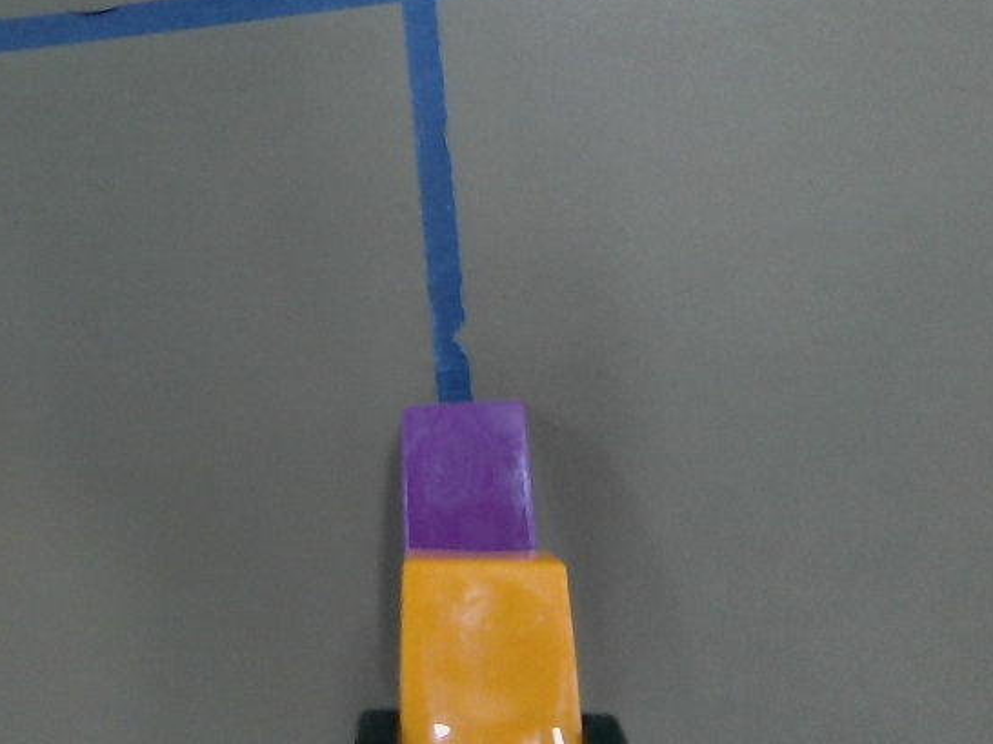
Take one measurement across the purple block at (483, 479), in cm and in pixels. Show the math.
Physical size ≈ 3.1 cm
Opposite edges: (402, 479), (531, 479)
Apparent size = 531 - 402 = 129 px
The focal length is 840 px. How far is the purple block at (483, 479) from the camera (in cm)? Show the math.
Depth = focal length * physical size / apparent size = 840 * 3.1 / 129 = 20.2 cm
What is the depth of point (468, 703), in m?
0.152
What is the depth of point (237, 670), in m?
0.229
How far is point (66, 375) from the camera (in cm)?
24.1
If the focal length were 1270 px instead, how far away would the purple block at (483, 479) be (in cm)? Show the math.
Depth = focal length * physical size / apparent size = 1270 * 3.1 / 129 = 30.5 cm
